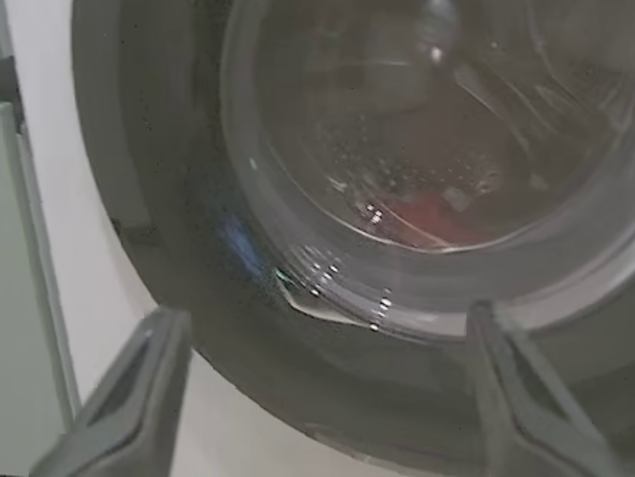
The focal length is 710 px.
Of the clothes at 438,211 and the spot at 549,451, which lies nearer to the camera?
Answer:
The closer one is the spot at 549,451.
the depth at the spot at 352,205?
Answer:
It's 534 millimetres away.
Along the viewing direction, how far away is the spot at 519,446?
Answer:
The depth is 77 millimetres.
Find the depth of the spot at 226,443.
Answer:
The camera is 641 millimetres from the spot at 226,443.
How far would I have to move to get from the spot at 226,443 to the clothes at 438,211 in a straight line?
Answer:
Around 292 millimetres.
Depth reading at the spot at 281,346?
Answer:
Estimated at 538 millimetres.
